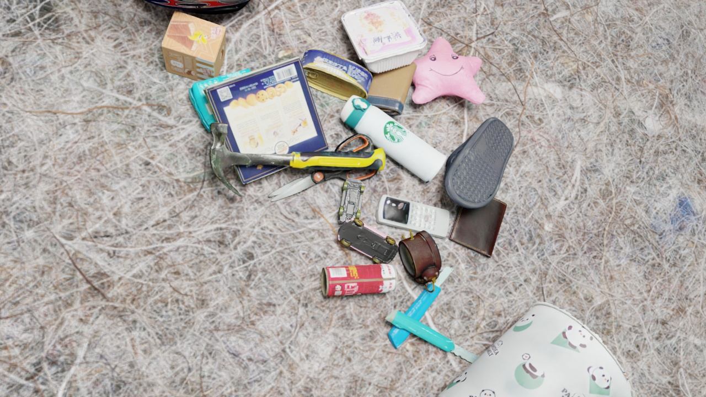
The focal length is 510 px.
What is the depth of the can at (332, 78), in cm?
100.8
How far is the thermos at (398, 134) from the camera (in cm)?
100.6
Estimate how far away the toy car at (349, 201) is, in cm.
97.0
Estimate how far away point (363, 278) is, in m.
0.902
